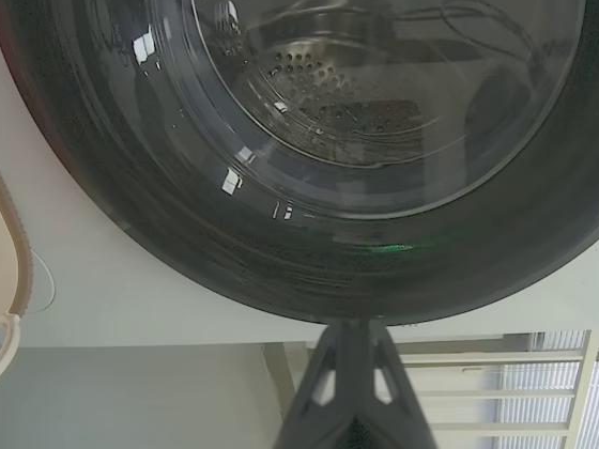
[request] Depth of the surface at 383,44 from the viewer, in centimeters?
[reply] roughly 44 cm
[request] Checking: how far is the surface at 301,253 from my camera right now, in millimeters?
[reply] roughly 462 mm
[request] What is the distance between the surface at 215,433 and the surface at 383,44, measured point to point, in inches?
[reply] roughly 44 in
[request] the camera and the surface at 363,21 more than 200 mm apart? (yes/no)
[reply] yes
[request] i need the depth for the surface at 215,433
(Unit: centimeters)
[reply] roughly 128 cm
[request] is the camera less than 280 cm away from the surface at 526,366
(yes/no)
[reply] yes
